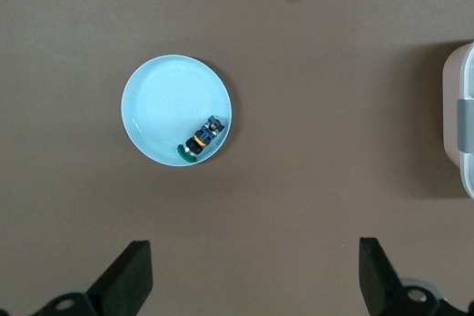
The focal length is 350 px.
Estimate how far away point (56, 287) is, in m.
0.66
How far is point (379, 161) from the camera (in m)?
0.58
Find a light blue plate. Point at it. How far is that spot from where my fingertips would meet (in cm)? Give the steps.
Where the fingertips would meet: pixel (257, 245), depth ~ 16.4 cm
Light blue plate: pixel (172, 92), depth ~ 58.8 cm
Forward = object depth - fingertip depth = 58.8 - 16.4 = 42.4 cm
Right of the fingertips ~ -16.8 cm
Down from the fingertips ~ -9.5 cm
Total distance = sqrt(forward**2 + right**2 + down**2) = sqrt(42.4**2 + (-16.8)**2 + (-9.5)**2) = 46.6 cm
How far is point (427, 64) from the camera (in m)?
0.56
